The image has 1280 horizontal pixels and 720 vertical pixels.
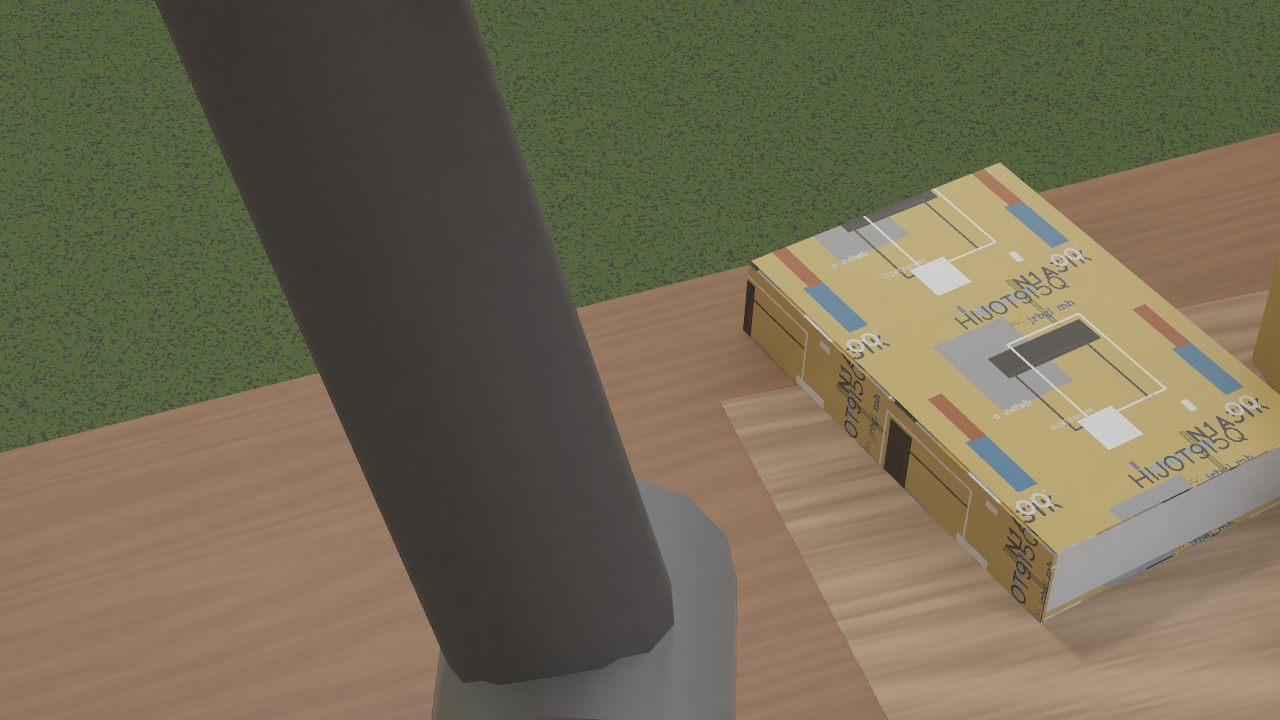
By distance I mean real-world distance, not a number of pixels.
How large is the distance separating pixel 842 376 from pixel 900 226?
8.2 cm

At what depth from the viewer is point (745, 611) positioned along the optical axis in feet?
2.961

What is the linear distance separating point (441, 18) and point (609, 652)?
7.86 inches

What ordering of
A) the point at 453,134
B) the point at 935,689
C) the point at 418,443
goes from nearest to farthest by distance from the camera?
the point at 453,134
the point at 418,443
the point at 935,689

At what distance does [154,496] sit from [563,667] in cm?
28.3

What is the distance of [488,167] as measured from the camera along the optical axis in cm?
60.9

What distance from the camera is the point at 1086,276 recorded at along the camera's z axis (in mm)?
993

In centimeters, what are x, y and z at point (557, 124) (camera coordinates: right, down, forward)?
(-8.6, -24.5, 268.0)

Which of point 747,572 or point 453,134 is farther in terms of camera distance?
point 747,572

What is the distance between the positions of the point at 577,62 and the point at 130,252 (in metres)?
0.547

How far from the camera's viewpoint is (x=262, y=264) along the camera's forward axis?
2.492 metres

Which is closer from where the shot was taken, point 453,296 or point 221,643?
point 453,296

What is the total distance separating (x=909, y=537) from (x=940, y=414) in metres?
0.046

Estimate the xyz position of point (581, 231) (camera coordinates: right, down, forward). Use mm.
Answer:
(-58, -127, 2550)

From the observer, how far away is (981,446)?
36.19 inches

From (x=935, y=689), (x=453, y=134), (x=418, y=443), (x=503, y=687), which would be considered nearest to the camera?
(x=453, y=134)

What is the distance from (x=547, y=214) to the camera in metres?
2.567

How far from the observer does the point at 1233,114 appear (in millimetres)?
2743

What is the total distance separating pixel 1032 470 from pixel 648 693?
0.837 ft

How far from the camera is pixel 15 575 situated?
90.1cm

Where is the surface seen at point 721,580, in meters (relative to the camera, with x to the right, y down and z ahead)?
(0.024, 0.065, 0.759)

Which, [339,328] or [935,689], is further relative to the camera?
[935,689]

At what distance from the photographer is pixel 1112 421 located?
36.68 inches
